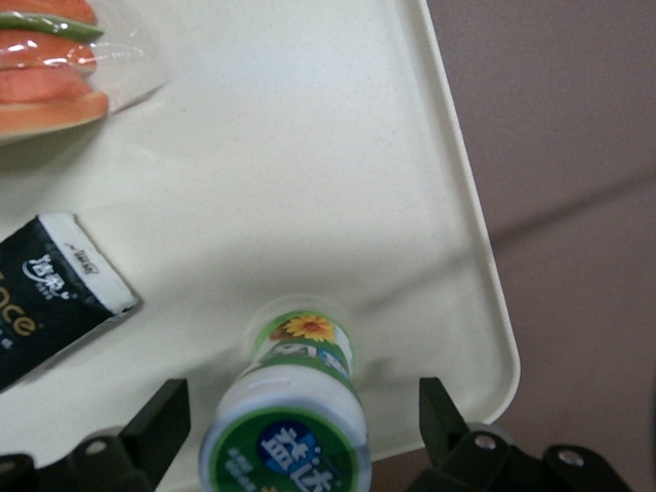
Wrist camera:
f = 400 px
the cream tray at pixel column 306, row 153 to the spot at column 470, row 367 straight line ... 13 cm
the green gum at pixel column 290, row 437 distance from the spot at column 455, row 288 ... 11 cm
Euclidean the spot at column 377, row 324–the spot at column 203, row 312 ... 9 cm
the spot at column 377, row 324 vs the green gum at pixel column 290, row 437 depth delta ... 8 cm
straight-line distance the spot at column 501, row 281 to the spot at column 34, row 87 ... 22 cm
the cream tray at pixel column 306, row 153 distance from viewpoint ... 19 cm
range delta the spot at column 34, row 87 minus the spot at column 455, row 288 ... -5 cm
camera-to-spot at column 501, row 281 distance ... 20 cm
